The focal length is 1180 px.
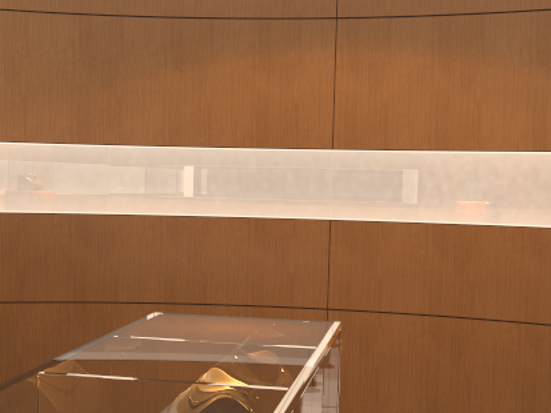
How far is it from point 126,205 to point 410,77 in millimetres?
1759

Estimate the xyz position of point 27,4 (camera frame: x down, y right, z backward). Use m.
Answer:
(-1.15, -1.40, -6.63)

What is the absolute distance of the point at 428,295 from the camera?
266 inches

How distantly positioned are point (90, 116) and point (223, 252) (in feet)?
3.63

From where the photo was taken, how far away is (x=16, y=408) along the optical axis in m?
2.14

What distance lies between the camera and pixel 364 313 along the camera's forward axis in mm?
6852

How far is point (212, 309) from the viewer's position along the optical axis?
22.7 ft

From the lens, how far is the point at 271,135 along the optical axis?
690 centimetres

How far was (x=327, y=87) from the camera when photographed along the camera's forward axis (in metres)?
6.87

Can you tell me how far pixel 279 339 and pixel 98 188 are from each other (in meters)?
3.70

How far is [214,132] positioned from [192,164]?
0.22 metres

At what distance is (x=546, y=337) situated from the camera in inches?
256

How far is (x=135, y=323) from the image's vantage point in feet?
11.5

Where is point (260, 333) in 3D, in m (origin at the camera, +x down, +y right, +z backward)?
(0.36, -0.04, -3.37)

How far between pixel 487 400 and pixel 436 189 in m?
1.19

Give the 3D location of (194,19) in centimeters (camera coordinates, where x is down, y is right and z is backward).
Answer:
(-108, -47, -688)

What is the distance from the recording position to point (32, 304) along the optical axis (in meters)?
6.69

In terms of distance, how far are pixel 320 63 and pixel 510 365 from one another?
1.98 meters
